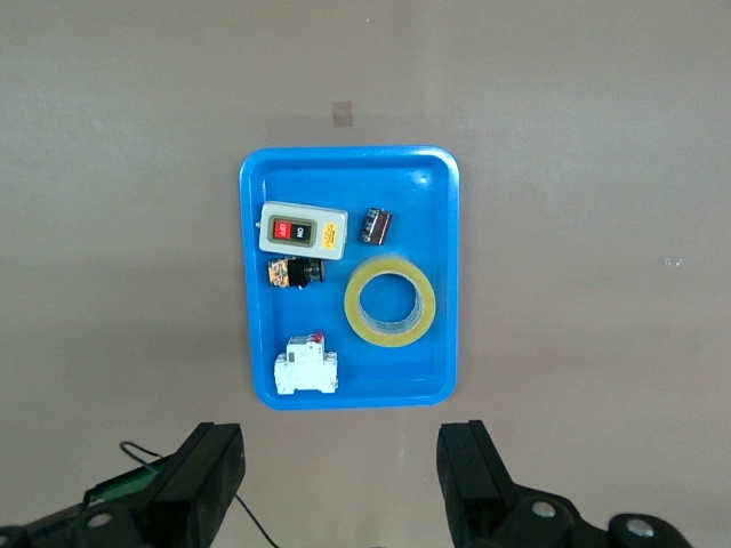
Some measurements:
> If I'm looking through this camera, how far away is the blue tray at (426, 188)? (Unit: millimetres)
563
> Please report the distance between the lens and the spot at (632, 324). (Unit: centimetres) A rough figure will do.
60
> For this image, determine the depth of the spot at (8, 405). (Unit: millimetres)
599
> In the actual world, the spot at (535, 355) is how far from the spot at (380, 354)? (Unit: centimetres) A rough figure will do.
21
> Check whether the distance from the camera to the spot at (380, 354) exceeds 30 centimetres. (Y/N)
Y
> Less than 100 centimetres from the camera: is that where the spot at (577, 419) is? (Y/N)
Y
